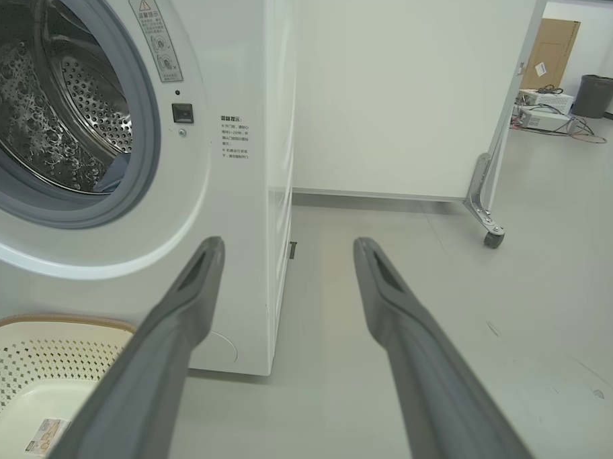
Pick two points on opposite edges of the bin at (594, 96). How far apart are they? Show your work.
True size ≈ 30.9 cm
Endpoints: (578, 91), (609, 101)
Apparent size = √((609 - 578)² + (101 - 91)²) = 33 px
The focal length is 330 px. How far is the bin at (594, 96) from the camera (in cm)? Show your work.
Depth = focal length × true size / apparent size = 330 × 30.9 / 33 = 309.0 cm
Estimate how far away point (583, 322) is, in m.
0.710
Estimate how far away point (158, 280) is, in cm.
46.0
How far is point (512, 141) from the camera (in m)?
1.962
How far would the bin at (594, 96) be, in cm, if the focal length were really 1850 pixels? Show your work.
Depth = focal length × true size / apparent size = 1850 × 30.9 / 33 = 1732.3 cm
